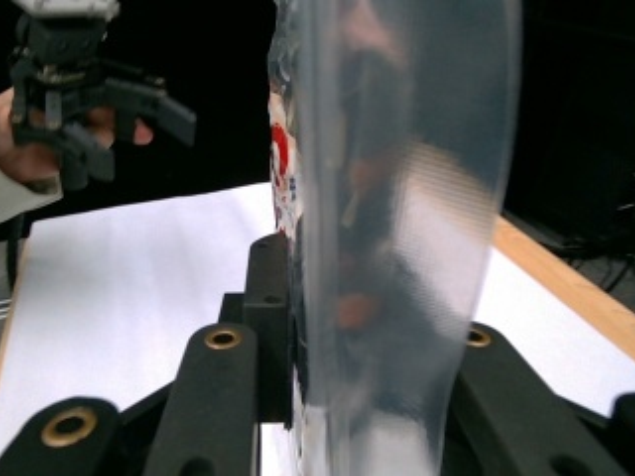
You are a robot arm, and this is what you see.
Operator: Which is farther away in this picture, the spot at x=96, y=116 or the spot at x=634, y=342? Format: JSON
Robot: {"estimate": "spot at x=634, y=342"}
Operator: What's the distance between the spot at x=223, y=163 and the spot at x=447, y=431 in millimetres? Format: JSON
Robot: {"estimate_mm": 1169}
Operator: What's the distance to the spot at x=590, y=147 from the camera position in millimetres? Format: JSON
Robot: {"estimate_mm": 1450}
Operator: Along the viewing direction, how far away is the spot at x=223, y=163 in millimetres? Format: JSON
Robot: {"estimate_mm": 1181}
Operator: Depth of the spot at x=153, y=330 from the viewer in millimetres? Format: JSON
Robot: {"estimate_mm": 378}
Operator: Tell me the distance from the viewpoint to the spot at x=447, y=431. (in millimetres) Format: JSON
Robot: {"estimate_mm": 72}
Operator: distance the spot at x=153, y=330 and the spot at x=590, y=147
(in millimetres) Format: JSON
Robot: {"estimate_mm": 1526}
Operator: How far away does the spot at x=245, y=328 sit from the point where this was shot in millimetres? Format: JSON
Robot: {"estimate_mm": 76}
